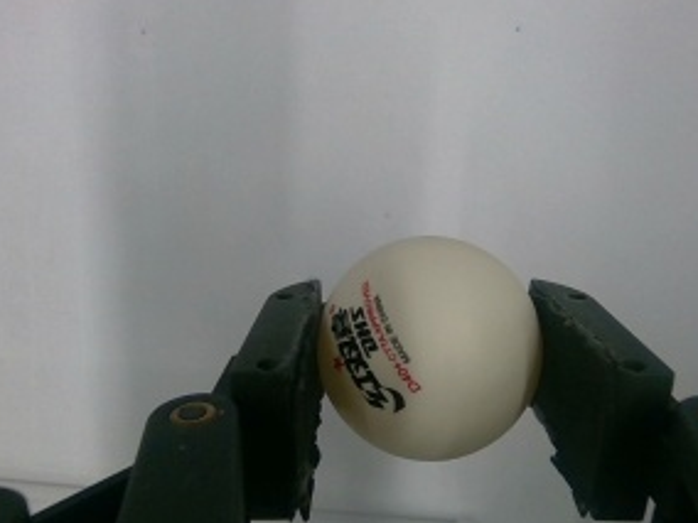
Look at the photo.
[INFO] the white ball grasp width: 3.5 cm
